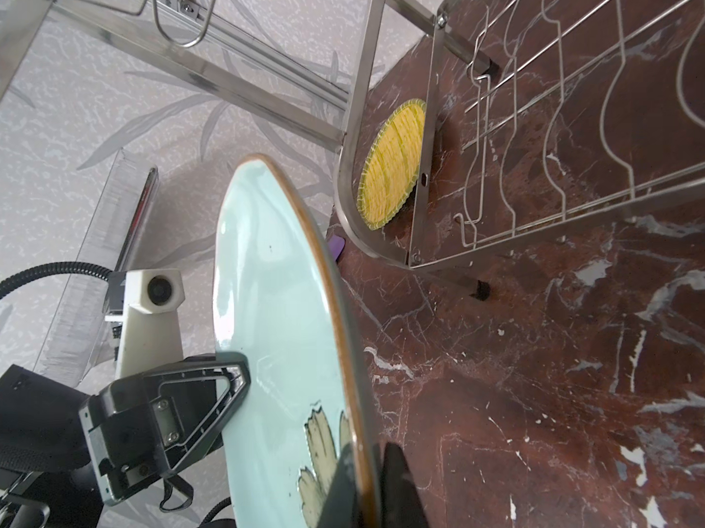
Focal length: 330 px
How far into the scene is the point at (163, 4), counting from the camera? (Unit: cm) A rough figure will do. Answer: It's 65 cm away.
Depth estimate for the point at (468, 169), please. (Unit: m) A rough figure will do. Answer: Roughly 0.35 m.
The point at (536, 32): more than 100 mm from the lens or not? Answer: Yes.
